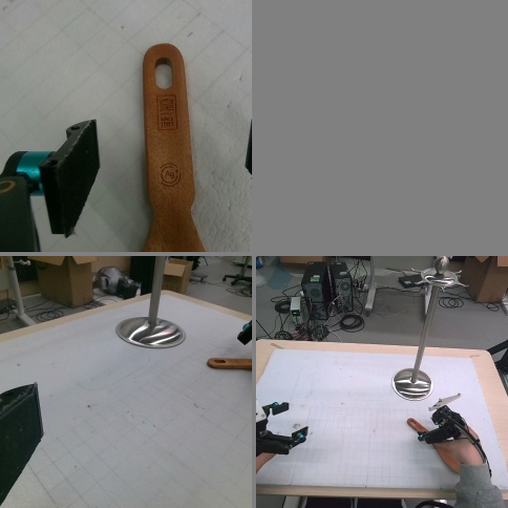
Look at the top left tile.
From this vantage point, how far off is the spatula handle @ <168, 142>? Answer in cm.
about 12.0 centimetres
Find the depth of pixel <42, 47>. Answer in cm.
about 15.7 centimetres
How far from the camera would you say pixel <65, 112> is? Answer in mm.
about 143 millimetres
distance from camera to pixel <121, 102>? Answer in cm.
about 13.9 centimetres
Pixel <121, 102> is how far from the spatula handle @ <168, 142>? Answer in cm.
about 3.9 centimetres
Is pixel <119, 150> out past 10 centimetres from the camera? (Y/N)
Y
